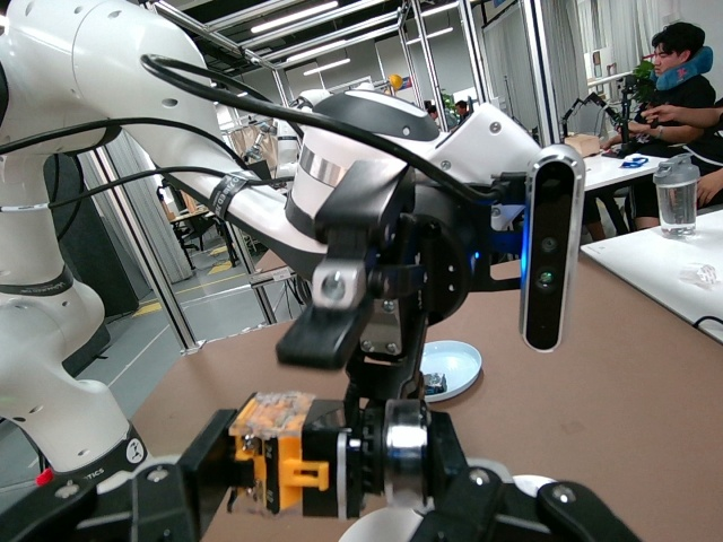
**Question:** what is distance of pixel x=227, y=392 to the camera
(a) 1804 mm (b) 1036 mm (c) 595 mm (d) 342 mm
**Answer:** b

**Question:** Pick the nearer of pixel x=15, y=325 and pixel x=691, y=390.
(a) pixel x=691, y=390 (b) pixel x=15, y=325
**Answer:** b

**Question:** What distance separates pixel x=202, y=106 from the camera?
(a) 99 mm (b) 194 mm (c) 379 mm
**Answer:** c

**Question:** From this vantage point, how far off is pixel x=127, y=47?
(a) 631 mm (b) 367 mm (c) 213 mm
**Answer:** b

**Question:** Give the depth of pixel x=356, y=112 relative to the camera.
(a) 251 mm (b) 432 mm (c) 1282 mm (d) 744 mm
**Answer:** a

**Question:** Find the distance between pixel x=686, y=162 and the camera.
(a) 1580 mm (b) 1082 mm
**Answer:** b

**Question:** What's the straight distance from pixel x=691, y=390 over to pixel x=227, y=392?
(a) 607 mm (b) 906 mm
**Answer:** b

